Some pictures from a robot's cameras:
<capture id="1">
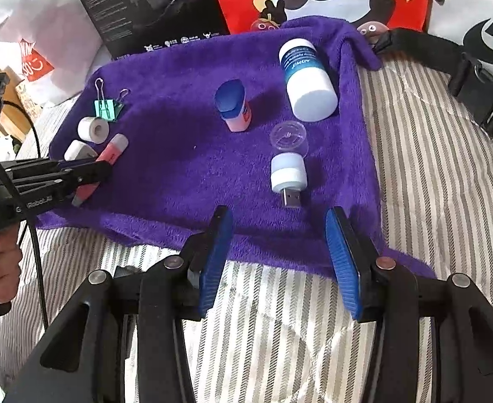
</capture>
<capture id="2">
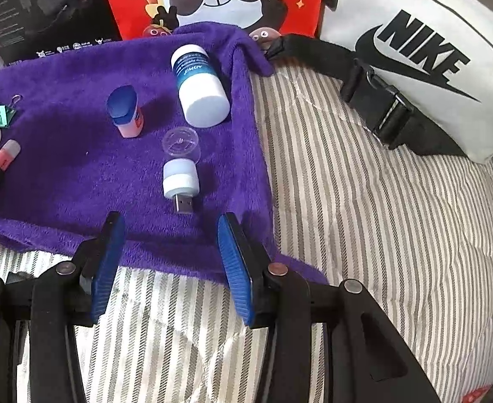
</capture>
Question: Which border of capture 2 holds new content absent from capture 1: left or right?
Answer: right

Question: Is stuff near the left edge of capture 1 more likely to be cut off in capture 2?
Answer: yes

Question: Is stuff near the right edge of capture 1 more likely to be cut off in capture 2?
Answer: no

